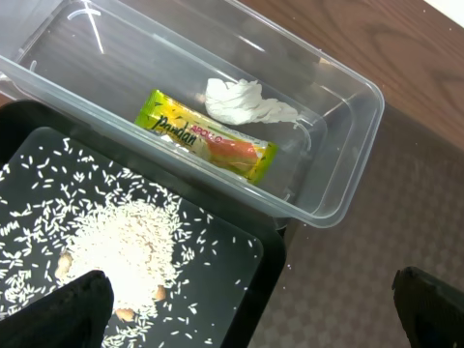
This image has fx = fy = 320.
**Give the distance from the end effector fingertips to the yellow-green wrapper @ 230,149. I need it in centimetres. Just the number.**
22.4

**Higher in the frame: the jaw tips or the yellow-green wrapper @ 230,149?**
the yellow-green wrapper @ 230,149

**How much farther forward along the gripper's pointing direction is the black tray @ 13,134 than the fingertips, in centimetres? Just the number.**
18.9

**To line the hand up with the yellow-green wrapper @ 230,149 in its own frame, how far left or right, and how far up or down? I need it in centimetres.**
2.0 to the left / 4.2 down

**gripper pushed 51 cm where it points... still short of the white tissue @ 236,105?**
nope

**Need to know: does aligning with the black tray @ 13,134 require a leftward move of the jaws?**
yep

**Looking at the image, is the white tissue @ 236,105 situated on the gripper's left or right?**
left

